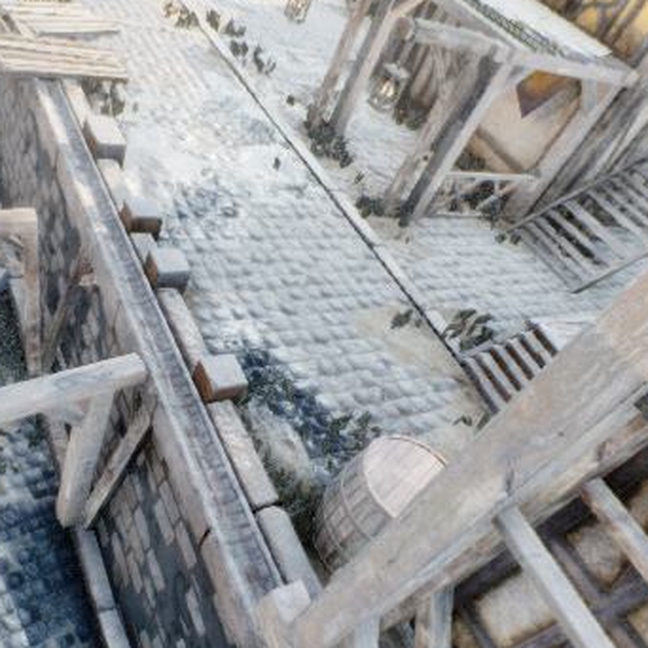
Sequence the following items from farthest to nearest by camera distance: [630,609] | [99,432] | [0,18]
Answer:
[0,18]
[99,432]
[630,609]

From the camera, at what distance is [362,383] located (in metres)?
7.40

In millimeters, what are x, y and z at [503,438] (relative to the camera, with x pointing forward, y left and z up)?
(2419, -670, -447)

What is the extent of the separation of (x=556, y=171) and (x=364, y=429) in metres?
7.53

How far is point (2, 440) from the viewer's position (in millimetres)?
8346

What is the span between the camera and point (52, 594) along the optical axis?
23.4ft

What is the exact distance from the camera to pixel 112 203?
7819mm

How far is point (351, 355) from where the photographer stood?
7.69 metres

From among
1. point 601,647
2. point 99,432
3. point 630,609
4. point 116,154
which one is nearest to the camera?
point 601,647

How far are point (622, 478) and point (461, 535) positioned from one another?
96 centimetres

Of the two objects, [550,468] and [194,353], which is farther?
[194,353]

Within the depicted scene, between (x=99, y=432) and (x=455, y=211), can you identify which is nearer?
(x=99, y=432)

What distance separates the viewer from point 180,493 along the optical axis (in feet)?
18.6

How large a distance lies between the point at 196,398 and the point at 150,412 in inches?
21.2

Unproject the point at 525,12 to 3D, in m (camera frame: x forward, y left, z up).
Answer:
(10.65, -3.20, 5.06)

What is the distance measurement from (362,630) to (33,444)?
679 cm

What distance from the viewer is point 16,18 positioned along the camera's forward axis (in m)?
10.2

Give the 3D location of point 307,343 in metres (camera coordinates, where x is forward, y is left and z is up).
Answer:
(7.52, 0.24, -0.26)

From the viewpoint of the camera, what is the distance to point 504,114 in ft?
42.4

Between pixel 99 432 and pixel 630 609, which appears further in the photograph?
pixel 99 432

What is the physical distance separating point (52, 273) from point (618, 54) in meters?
10.0

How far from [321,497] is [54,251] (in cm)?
594

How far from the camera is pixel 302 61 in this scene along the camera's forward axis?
14.5 meters
